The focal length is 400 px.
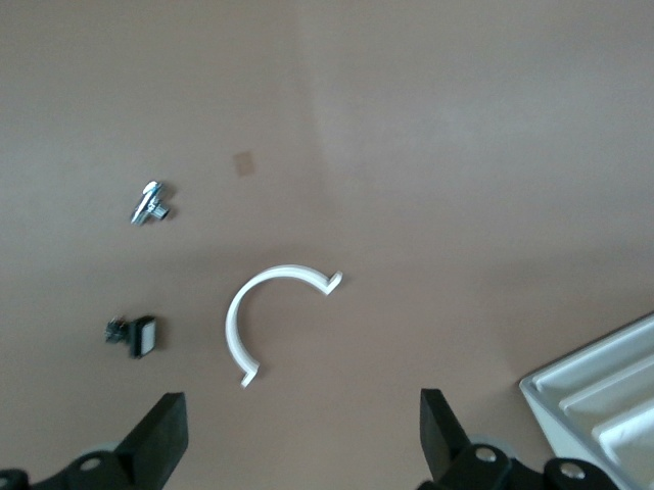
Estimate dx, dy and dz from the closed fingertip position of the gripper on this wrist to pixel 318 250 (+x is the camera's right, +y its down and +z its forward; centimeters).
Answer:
(-0.6, -6.1, 36.5)

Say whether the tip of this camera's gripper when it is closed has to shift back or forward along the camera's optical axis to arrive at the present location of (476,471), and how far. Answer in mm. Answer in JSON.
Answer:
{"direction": "back", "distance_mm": 67}

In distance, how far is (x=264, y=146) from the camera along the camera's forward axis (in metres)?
0.51

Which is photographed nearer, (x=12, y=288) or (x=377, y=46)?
(x=377, y=46)

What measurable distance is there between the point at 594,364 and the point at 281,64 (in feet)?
1.89

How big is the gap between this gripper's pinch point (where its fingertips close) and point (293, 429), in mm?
452

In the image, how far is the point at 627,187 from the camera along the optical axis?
0.52 meters

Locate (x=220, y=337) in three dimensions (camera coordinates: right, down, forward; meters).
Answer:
(-0.152, 0.122, 0.545)

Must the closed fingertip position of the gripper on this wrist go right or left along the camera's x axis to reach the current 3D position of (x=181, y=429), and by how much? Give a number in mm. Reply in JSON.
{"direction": "left", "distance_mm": 45}

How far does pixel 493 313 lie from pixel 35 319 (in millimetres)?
629

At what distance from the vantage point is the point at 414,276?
1.761ft

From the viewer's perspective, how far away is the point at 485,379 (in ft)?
1.84

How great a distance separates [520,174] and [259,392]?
1.525 feet

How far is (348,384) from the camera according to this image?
22.01 inches

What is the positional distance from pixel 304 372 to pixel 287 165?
11.19 inches

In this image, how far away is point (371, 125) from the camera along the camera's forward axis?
0.51 meters

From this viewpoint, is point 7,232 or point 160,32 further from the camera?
point 7,232

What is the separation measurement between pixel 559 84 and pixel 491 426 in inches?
18.81

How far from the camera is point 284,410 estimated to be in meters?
0.56

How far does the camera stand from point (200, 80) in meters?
0.49

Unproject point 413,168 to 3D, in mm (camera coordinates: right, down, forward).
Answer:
(108, -105, 515)

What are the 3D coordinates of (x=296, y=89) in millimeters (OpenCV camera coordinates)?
(-42, -202, 497)

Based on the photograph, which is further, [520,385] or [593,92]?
[520,385]

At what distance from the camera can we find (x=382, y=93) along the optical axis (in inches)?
19.66

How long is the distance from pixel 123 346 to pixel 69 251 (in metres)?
0.15
